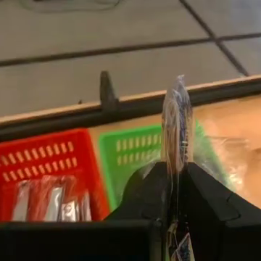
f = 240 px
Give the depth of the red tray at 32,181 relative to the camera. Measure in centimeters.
About 26.9 cm from the camera.
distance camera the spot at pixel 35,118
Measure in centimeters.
That's 31.2 cm.
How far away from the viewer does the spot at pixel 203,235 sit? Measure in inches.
2.7 in or so.
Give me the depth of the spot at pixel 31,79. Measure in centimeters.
170.1 cm.
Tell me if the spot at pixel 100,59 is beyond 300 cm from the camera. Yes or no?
no
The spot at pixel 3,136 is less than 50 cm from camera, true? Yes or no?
yes
